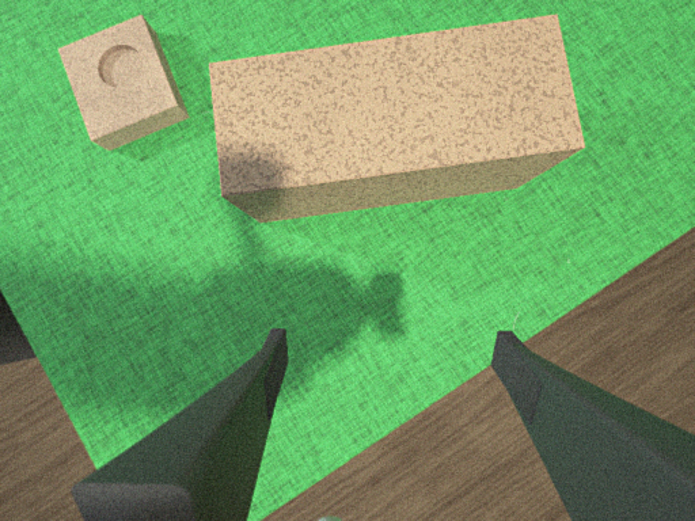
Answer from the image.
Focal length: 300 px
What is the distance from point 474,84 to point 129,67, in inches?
9.4
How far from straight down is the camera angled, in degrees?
5
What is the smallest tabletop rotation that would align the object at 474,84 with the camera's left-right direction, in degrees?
7
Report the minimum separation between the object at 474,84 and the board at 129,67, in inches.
1.9
